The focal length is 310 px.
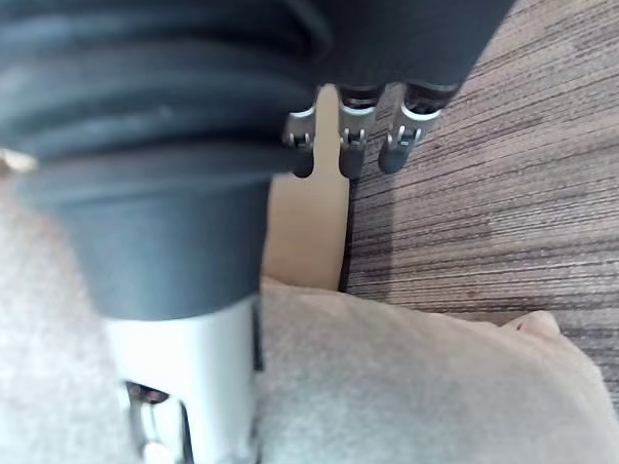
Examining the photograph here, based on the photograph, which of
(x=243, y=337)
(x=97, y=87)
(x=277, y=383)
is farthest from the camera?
(x=277, y=383)

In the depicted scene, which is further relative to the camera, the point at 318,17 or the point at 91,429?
the point at 91,429

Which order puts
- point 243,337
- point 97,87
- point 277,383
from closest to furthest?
1. point 97,87
2. point 243,337
3. point 277,383

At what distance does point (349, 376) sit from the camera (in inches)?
4.34

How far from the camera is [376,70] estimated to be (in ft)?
0.247

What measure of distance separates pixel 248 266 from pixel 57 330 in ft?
0.220

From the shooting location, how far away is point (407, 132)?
14.4 centimetres

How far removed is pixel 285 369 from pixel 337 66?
0.090m

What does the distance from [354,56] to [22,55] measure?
0.058 meters

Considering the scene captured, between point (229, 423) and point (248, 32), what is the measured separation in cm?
7.7

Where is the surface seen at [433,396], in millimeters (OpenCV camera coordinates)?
(46, 62, 115)

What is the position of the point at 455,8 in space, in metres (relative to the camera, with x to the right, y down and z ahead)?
(0.029, -0.045, 0.065)

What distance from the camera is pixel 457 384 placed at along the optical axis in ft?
0.392

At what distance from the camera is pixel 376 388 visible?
11.1 cm

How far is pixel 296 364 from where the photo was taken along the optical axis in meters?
0.106

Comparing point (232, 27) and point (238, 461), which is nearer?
point (232, 27)

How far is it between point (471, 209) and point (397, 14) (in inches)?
20.60

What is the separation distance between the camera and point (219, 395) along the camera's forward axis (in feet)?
0.209

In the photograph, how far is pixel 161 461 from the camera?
67 millimetres

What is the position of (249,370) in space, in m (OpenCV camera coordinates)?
(-0.014, 0.031, 0.069)

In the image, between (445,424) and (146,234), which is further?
(445,424)

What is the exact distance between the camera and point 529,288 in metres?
0.449

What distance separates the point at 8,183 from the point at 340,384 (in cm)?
12.4
